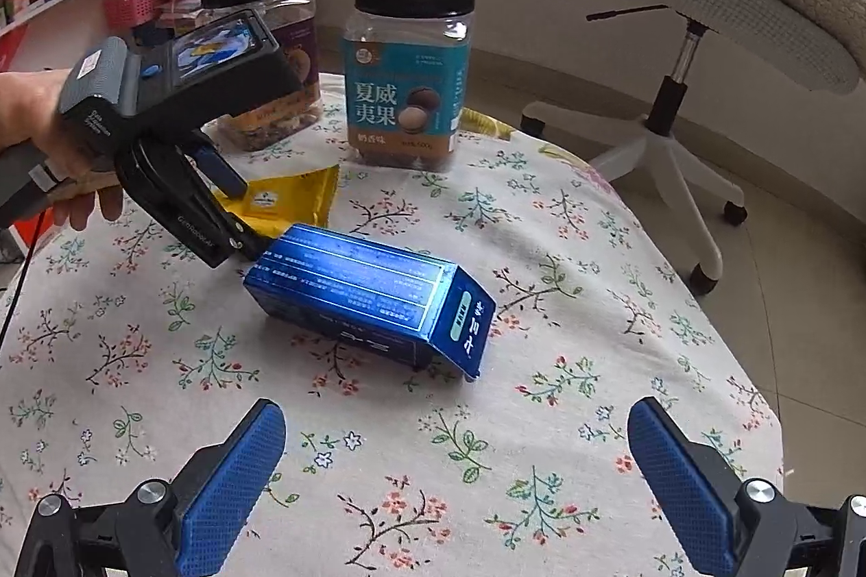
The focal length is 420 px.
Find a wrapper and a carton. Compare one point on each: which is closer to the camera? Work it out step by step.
Wrapper: at (293, 199), depth ≈ 28.9 cm
Carton: at (378, 299), depth ≈ 21.7 cm
Compare the depths: 21.7 < 28.9
Closer to the camera: carton
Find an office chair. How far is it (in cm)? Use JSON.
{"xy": [699, 9], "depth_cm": 36.5}
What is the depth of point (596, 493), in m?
0.199
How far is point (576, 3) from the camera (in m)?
0.901
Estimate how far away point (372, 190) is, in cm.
32.2
